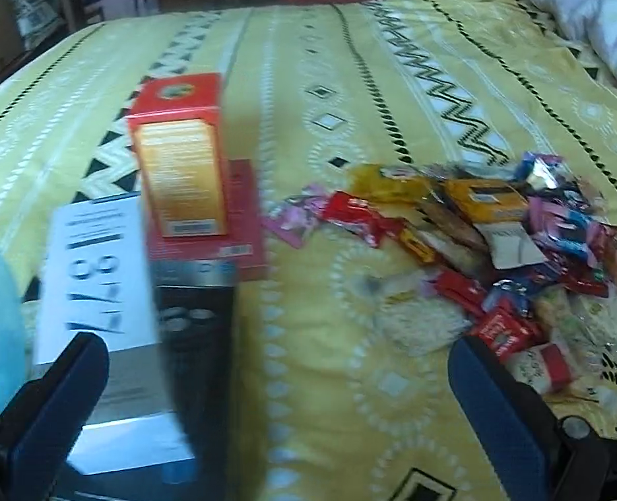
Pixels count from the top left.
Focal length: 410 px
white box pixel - (97, 285)
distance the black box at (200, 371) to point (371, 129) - 43.4 centimetres.
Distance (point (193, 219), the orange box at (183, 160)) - 6.4 centimetres.
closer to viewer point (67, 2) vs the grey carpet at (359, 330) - No grey carpet in this image.
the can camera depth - No can in view.
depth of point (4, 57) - 117.1 centimetres.
